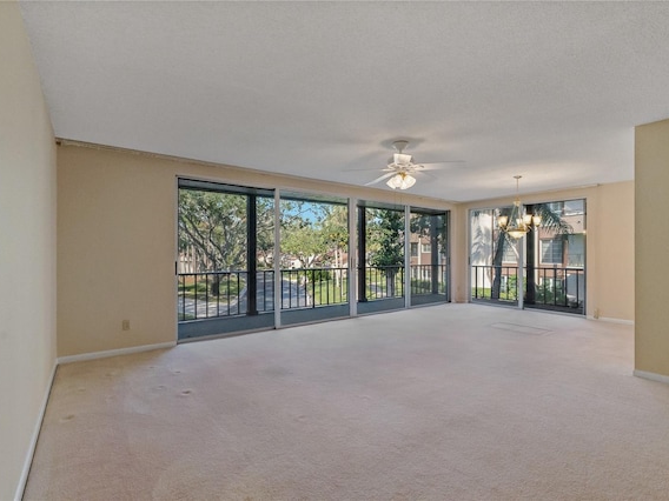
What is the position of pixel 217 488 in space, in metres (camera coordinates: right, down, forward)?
(-0.57, 1.16, 1.81)

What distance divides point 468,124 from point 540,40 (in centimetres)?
127

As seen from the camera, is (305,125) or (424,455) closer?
(424,455)

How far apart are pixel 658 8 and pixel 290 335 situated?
15.1 feet

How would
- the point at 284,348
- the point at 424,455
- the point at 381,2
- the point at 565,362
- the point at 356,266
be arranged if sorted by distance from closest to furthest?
1. the point at 381,2
2. the point at 424,455
3. the point at 565,362
4. the point at 284,348
5. the point at 356,266

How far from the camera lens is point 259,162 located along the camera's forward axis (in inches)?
187

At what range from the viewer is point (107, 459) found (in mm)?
2091

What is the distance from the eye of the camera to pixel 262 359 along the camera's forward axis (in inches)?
157

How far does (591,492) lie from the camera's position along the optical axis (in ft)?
5.69

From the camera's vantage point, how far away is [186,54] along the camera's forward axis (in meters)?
2.20

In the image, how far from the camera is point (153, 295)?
4481 mm

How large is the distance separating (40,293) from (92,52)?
5.65ft

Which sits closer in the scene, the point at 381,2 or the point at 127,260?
the point at 381,2

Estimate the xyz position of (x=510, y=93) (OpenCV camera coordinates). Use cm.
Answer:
(128, -114, 268)

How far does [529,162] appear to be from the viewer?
15.3ft

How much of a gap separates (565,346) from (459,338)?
1219 millimetres

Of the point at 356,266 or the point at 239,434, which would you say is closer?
the point at 239,434

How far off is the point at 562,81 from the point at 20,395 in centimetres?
372

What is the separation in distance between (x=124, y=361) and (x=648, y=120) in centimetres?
552

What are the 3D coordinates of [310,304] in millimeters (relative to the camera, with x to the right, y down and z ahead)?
(-458, 1022, 7082)

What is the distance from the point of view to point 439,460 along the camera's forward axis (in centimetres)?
202

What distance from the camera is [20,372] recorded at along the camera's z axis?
1.95 meters

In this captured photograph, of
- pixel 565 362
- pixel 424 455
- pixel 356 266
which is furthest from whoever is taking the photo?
pixel 356 266
